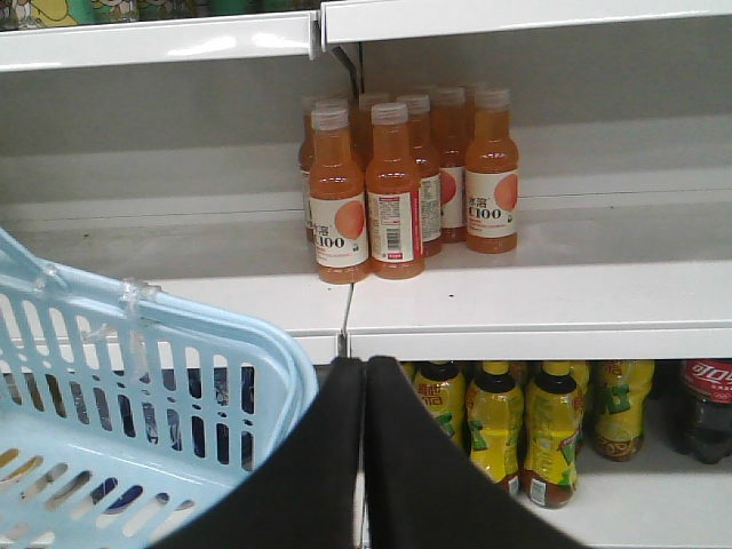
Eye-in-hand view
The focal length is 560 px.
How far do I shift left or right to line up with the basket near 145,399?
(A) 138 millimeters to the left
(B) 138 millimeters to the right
A
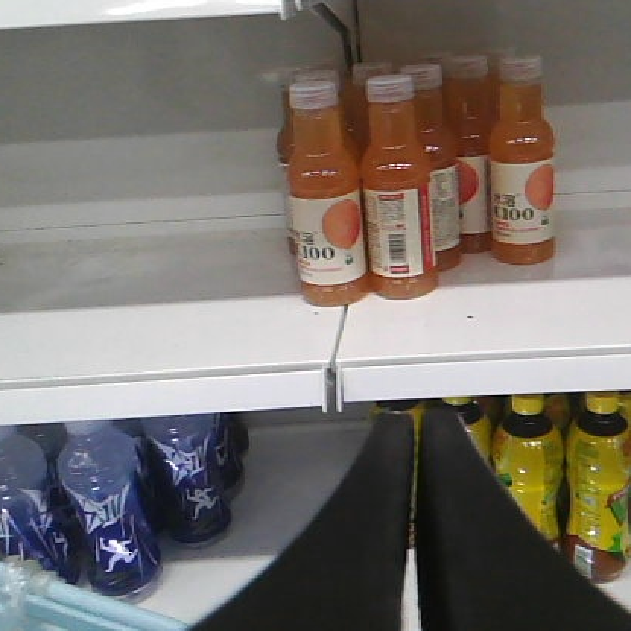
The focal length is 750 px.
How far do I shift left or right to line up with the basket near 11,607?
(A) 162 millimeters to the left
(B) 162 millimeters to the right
A
